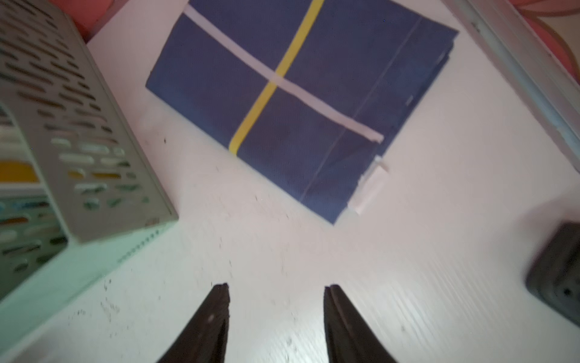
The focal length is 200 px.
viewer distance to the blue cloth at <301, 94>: 18 cm
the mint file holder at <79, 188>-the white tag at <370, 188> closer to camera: the mint file holder
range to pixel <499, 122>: 16 cm
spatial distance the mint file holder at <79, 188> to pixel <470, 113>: 30 cm
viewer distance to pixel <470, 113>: 17 cm
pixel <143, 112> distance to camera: 22 cm
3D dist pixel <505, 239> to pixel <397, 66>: 15 cm
